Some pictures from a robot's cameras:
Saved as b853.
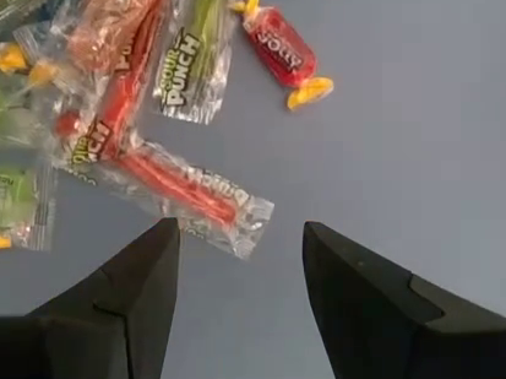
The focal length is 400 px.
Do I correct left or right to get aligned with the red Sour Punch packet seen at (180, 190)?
left
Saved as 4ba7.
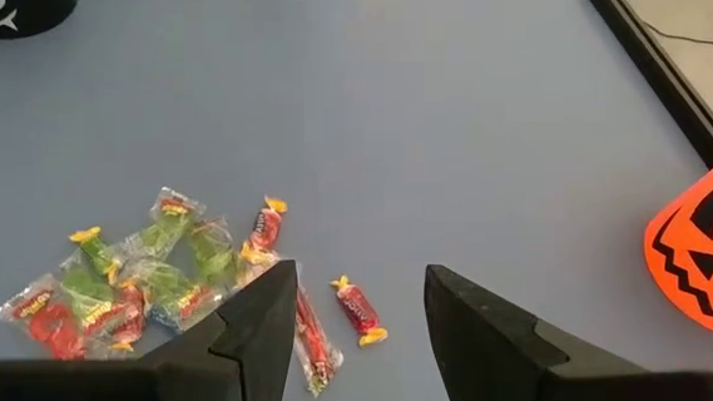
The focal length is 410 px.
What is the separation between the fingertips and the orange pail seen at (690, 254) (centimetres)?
about 30.3 centimetres
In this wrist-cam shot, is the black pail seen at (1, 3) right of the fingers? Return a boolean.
false
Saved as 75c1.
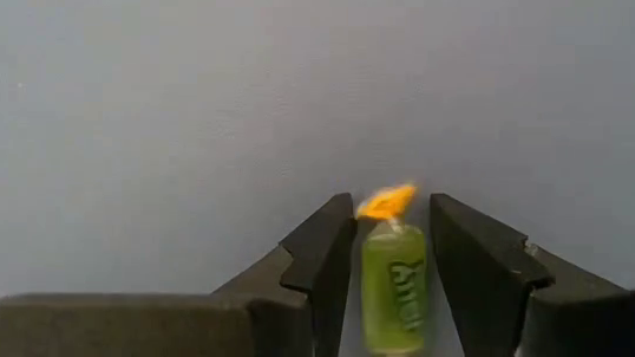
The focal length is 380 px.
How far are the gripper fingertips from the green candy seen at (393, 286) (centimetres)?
about 2.0 centimetres
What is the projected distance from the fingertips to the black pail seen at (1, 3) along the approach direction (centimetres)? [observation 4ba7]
about 29.7 centimetres
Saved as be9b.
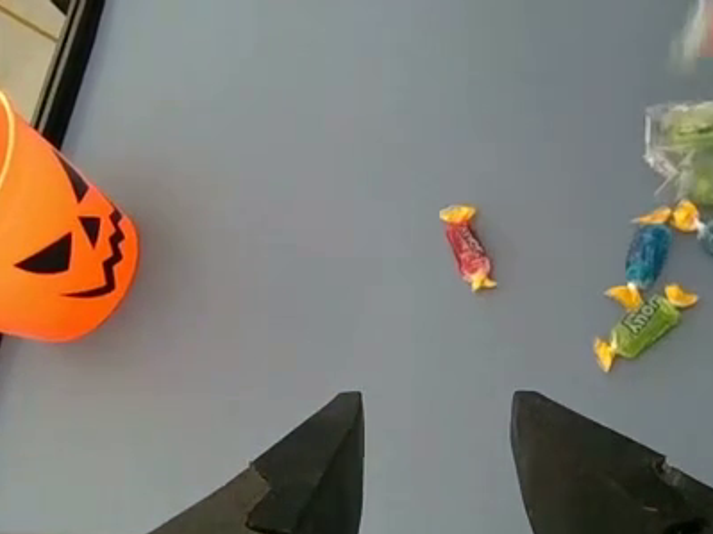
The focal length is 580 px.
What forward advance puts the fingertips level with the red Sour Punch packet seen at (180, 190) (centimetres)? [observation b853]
about 5.5 centimetres
